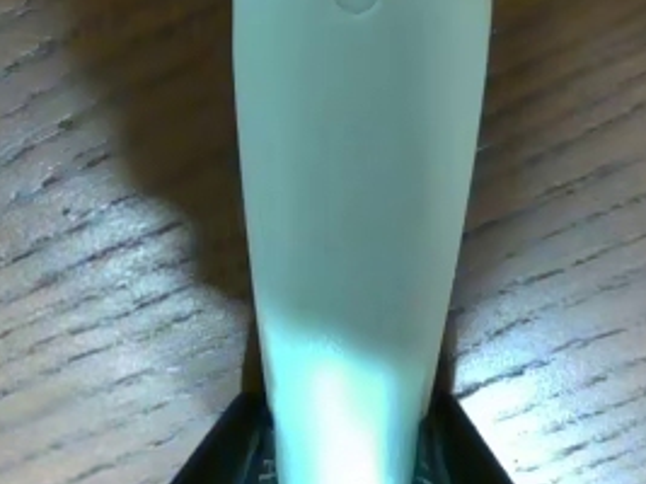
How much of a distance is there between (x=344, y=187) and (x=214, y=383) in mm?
33

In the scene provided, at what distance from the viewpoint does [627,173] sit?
3.05 inches

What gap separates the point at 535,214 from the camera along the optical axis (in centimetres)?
8.1

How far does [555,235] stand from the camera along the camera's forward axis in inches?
3.22

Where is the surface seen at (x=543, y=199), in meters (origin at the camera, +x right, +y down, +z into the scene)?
(0.022, -0.004, 0.080)

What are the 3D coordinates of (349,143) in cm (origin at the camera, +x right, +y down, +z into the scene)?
(0.2, -0.9, 7.2)

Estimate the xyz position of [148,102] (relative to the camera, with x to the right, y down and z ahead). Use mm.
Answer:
(-17, -14, 76)

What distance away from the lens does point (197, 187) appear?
0.08m

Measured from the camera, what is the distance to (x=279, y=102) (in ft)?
0.23

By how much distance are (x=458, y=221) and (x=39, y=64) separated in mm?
43

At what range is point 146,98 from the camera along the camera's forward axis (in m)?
0.08

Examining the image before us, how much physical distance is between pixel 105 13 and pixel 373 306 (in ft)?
0.13

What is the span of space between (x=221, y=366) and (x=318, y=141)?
0.111ft

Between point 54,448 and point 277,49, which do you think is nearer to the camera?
point 277,49

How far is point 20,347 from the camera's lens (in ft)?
0.30

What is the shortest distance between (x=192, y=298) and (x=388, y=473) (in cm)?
2.9

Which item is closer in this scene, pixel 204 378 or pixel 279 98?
pixel 279 98

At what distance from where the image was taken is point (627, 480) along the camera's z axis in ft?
0.33

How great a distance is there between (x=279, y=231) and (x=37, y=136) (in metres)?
0.03

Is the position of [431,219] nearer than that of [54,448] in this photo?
Yes

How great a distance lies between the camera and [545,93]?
7.3cm
